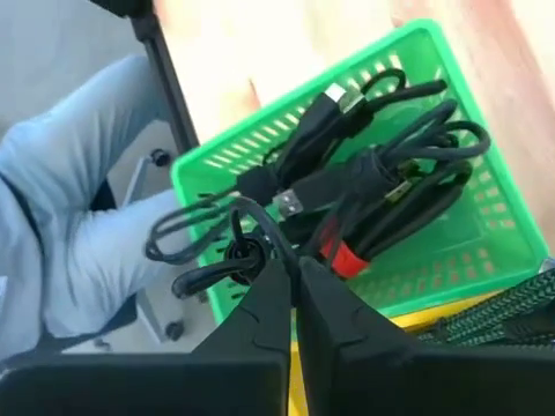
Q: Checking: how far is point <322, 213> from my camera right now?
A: About 18.8 centimetres.
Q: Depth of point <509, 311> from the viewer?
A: Roughly 12.6 centimetres from the viewpoint.
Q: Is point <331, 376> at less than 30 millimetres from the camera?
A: nope
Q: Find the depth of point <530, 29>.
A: Point <530, 29> sits about 18.9 centimetres away.
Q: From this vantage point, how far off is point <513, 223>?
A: It's about 14.8 centimetres away.
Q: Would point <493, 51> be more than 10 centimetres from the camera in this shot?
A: yep
